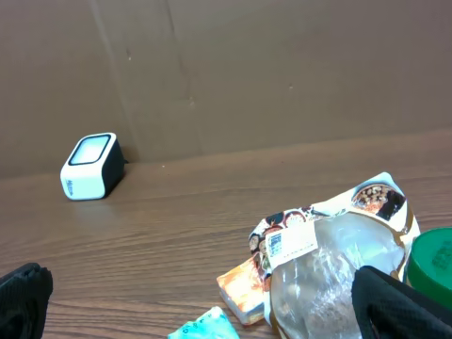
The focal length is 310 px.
For the tool tip to get to the teal packet located at x=219, y=324, move it 1.0 cm to the right, 15.2 cm down and 10.4 cm forward.
Measured from the fingertips, the white label located at x=290, y=241 is 18.8 cm away.
